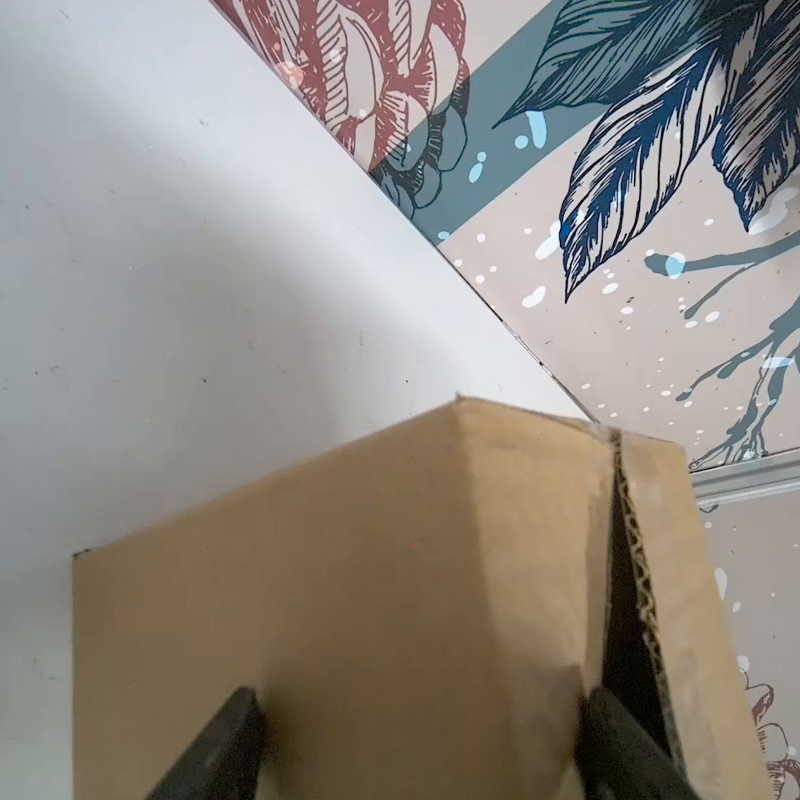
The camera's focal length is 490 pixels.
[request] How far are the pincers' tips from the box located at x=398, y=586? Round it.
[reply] 4cm away.
